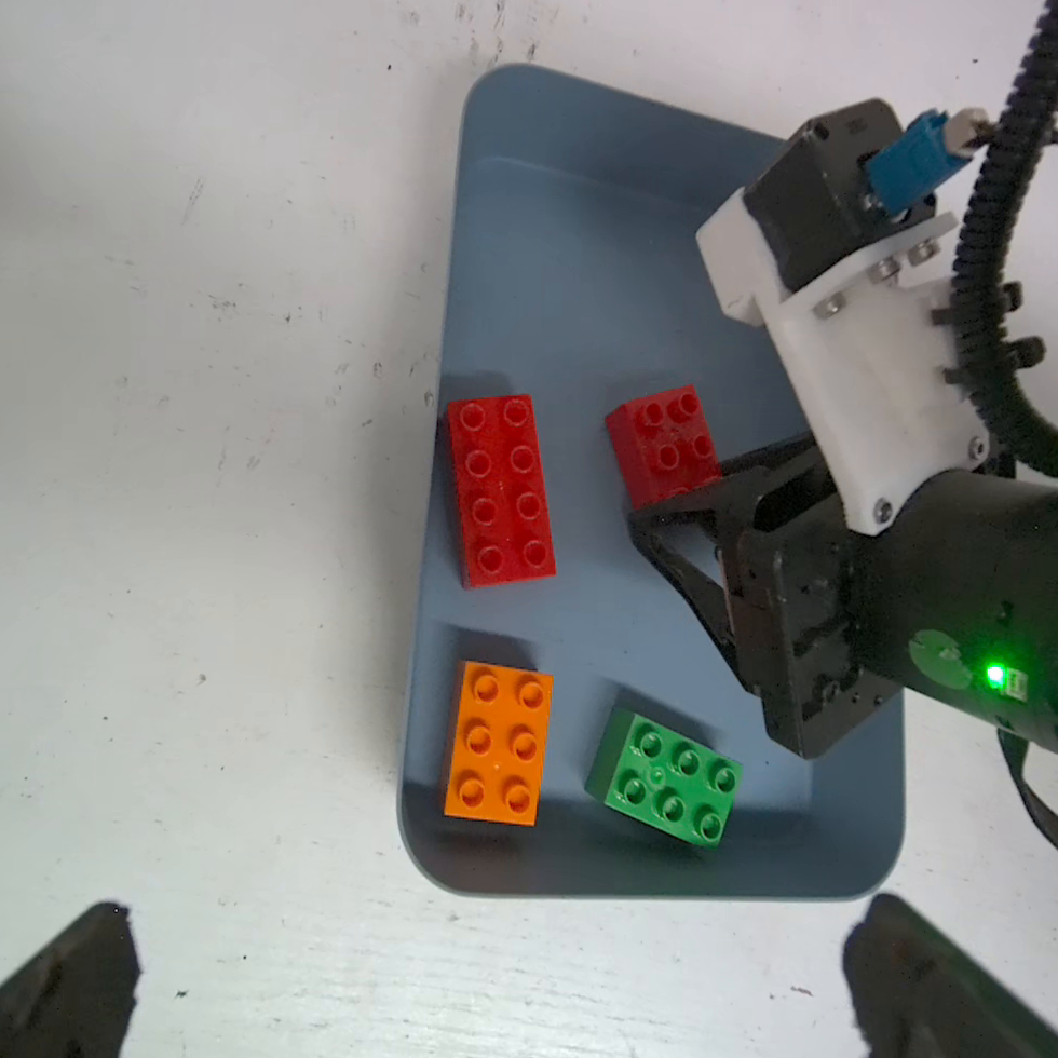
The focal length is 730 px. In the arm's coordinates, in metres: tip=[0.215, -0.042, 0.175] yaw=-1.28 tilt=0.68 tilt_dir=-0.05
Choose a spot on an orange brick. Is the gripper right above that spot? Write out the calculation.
Orange brick: at (506, 697)
Spot straight below the gripper: (372, 760)
Error right in the image ≈ 0.043 m
Error up in the image ≈ 0.021 m
Image right, in the arm's axes = (cos(yaw), sin(yaw)) = (cos(-1.28), sin(-1.28)) = (0.287, -0.958)
Image up, in the arm's axes = (-sin(yaw), cos(yaw)) = (0.958, 0.287)
Move = error right × image right + error up × image up = 0.043 × (0.287, -0.958) + 0.021 × (0.958, 0.287) = (0.032, -0.035) m
New position = tip + move = (0.215, -0.042) + (0.032, -0.035) = (0.247, -0.077) m
Distance to move = √(0.032² + (-0.035)²) = 0.047 m
Lined up (within 0.02 m)? 0.047 ≥ 0.02, so no
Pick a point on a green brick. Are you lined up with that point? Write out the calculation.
Green brick: at (658, 778)
Spot straight below the gripper: (372, 760)
Error right in the image ≈ 0.099 m
Error up in the image ≈ -0.007 m
Image right, in the arm's axes = (cos(yaw), sin(yaw)) = (cos(-1.28), sin(-1.28)) = (0.287, -0.958)
Image up, in the arm's axes = (-sin(yaw), cos(yaw)) = (0.958, 0.287)
Move = error right × image right + error up × image up = 0.099 × (0.287, -0.958) + (-0.007) × (0.958, 0.287) = (0.022, -0.097) m
New position = tip + move = (0.215, -0.042) + (0.022, -0.097) = (0.237, -0.139) m
Distance to move = √(0.022² + (-0.097)²) = 0.099 m
Lined up (within 0.02 m)? 0.099 ≥ 0.02, so no
